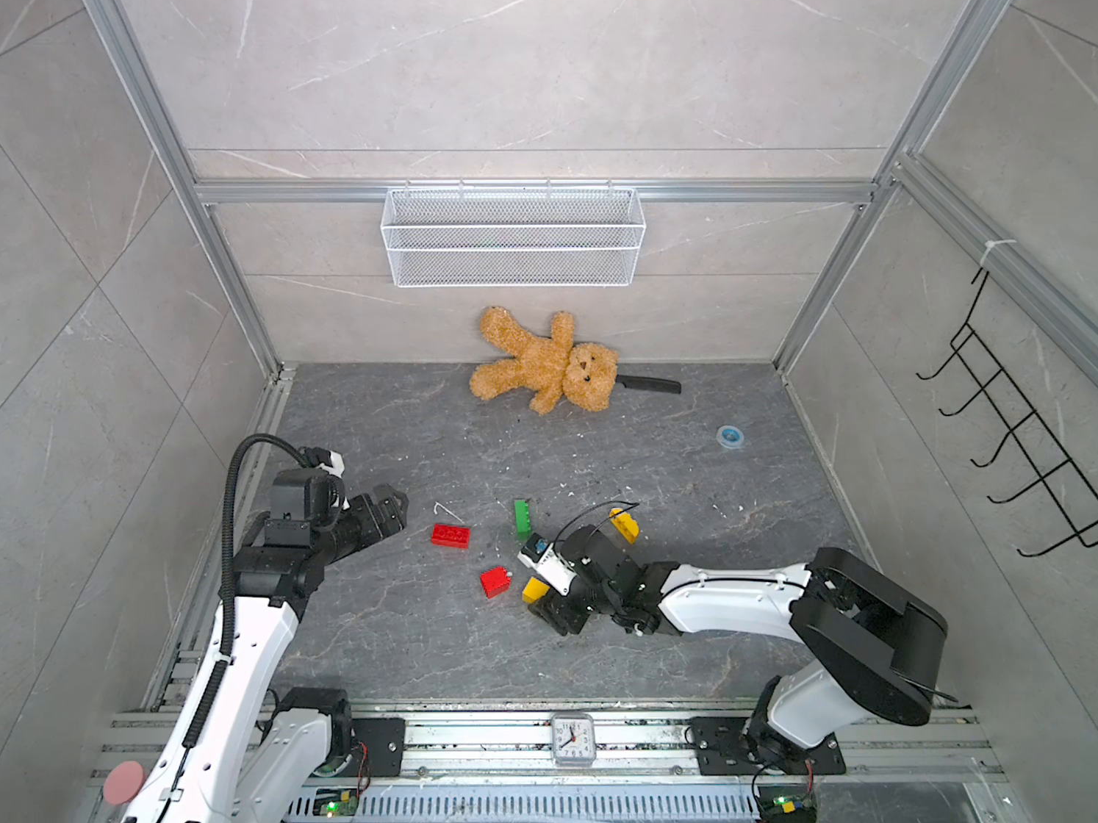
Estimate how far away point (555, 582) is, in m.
0.782
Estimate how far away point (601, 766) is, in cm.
74.3
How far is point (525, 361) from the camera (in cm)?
114.4
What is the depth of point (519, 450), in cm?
108.3
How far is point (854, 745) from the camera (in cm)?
77.1
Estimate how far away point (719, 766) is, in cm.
73.7
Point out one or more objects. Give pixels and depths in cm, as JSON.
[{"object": "black comb", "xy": [653, 384], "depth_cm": 119.6}, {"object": "blue tape roll", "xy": [730, 437], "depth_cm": 110.3}, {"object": "small white clock", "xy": [574, 737], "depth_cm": 74.7}, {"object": "brown teddy bear", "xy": [554, 367], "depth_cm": 113.4}]
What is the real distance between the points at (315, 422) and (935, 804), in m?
1.179
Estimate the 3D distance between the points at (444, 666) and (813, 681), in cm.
50.8
